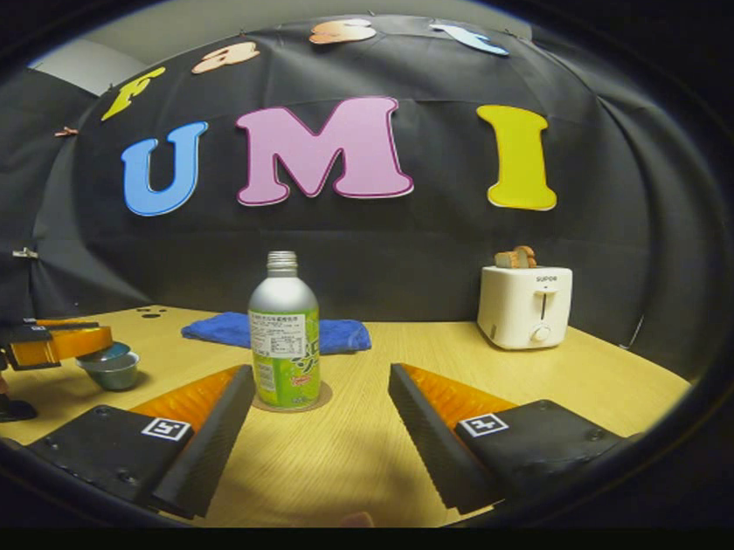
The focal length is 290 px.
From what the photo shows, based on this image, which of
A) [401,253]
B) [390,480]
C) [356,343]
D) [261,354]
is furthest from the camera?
[401,253]

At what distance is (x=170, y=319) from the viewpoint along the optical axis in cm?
56.5

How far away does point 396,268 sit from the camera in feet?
2.015

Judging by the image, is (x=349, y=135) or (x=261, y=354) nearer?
(x=261, y=354)

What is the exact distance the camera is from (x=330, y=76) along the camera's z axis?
1.819 feet

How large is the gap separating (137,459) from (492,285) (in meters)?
0.544

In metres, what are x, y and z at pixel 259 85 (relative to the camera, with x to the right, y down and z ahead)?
(-0.247, -0.583, 0.573)

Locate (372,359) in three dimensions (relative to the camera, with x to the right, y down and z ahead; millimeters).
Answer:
(11, 132, 387)

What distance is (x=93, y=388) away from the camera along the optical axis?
0.190 m

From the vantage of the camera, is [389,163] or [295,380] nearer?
[295,380]

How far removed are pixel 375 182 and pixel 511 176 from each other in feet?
1.017

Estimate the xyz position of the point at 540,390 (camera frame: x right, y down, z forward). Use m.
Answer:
(0.209, 0.142, 0.262)

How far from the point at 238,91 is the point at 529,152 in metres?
0.754

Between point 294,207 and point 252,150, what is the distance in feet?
0.652

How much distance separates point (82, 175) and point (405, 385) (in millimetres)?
1068

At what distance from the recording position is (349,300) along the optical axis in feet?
2.079

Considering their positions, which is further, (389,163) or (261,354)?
(389,163)

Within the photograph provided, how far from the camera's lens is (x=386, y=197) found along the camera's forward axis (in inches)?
23.22

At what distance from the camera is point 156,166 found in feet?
2.010

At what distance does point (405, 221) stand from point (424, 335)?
266mm

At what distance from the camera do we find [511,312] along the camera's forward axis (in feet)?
1.345

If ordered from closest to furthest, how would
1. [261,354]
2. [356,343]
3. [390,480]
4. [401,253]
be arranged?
[390,480] → [261,354] → [356,343] → [401,253]

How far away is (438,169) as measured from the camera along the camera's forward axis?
56.8 centimetres
